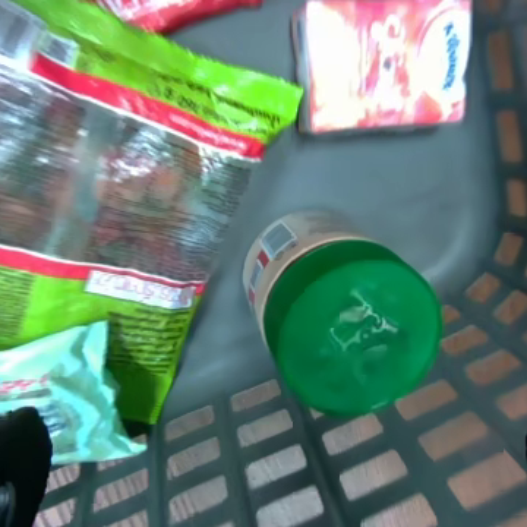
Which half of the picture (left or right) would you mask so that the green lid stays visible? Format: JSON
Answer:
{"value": "left"}
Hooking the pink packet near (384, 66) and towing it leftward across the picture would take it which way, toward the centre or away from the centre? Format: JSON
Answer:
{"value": "toward the centre"}
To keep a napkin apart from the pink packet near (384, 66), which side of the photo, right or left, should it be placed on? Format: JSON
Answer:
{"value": "left"}
